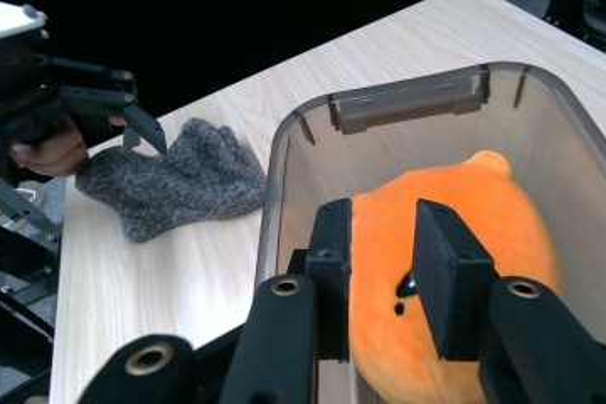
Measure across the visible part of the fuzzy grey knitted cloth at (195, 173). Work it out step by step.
Real size: about 13.5 cm
Edge pixels: (109, 204), (247, 155)
Size in pixels = sqrt((247 - 109)^2 + (204 - 155)^2) = 146 px
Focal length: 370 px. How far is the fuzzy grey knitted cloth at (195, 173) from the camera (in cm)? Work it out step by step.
Distance = focal length * real size / size in pixels = 370 * 13.5 / 146 = 34.2 cm
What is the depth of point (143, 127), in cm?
28.8
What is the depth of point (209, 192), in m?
0.337
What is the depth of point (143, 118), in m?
0.287
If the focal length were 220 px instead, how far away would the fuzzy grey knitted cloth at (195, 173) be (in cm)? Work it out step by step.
Distance = focal length * real size / size in pixels = 220 * 13.5 / 146 = 20.3 cm
